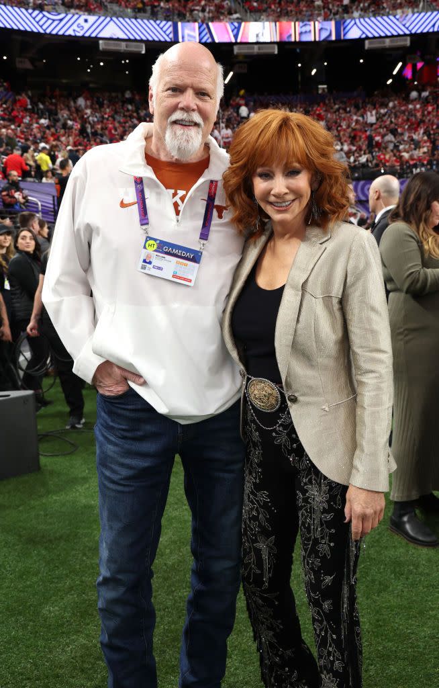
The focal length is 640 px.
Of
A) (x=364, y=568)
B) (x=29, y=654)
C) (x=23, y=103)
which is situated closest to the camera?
(x=29, y=654)

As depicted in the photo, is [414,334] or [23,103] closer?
[414,334]

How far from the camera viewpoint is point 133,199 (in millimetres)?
1581

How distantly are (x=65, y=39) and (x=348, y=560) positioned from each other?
25.8 meters

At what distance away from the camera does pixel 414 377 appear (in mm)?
2838

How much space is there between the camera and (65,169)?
28.4 ft

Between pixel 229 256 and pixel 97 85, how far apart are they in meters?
27.9

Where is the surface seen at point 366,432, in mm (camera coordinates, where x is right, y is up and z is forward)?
(334, -200, 1443)

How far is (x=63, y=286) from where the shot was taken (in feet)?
5.36

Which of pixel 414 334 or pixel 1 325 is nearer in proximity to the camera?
pixel 414 334

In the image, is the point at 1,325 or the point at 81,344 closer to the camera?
the point at 81,344

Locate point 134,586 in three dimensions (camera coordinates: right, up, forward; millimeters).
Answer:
(-215, -613, 1615)

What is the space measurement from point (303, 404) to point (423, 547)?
1695 mm

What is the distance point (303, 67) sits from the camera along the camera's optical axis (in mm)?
28281

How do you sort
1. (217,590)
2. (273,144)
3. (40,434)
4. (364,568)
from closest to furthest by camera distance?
(273,144), (217,590), (364,568), (40,434)

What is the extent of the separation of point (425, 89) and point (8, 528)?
90.0 feet

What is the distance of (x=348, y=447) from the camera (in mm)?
1497

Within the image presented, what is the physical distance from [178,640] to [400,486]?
123cm

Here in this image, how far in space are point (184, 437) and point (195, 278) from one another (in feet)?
1.31

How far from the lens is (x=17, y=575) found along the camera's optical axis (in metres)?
2.68

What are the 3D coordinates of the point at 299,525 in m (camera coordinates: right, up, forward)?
(0.20, -0.46, 1.62)

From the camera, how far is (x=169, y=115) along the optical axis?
1.57m

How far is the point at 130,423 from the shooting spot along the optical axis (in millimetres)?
1589
